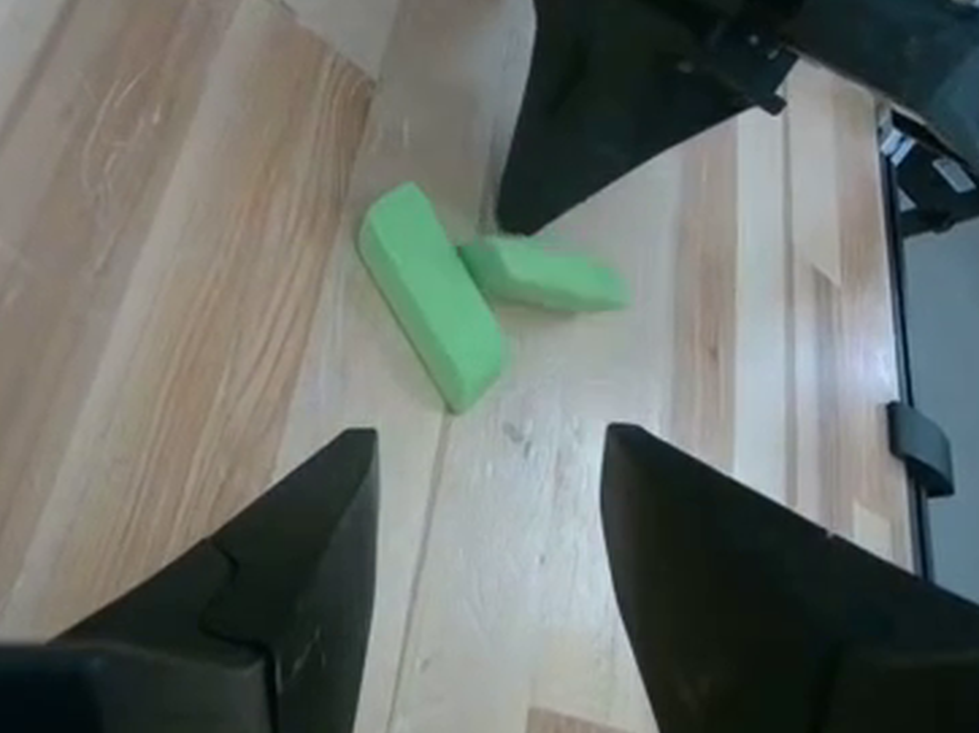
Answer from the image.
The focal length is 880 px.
Query: wondering how long the green eraser at (409, 258) is
I need it in centimetres. Round it. Digits only.
Result: 6
Query: Quick check: width of the green eraser at (409, 258)? I need it in centimetres. Round it. Digits only.
Result: 2
